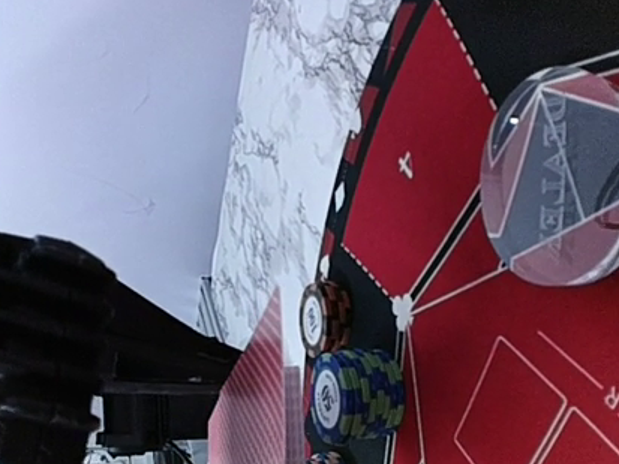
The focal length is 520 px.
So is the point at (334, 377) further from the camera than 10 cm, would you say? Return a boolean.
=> true
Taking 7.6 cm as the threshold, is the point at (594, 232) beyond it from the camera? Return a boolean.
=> true
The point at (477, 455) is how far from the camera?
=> 16.1 cm
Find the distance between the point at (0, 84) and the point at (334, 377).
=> 53.6 cm
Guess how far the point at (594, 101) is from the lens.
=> 11.7 cm
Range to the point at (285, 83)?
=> 39.1 cm
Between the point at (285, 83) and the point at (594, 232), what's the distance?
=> 31.0 cm
